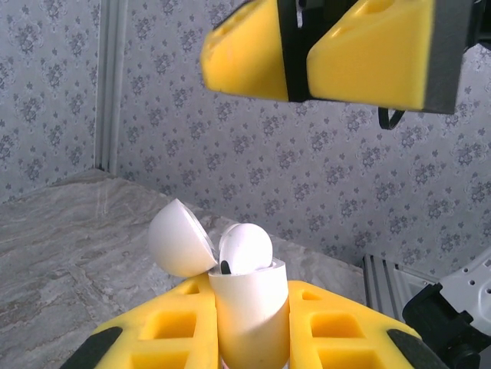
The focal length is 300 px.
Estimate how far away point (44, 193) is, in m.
0.63
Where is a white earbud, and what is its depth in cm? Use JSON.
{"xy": [246, 246], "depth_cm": 8.2}
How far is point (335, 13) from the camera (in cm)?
15.9
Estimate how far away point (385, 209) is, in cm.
68.2
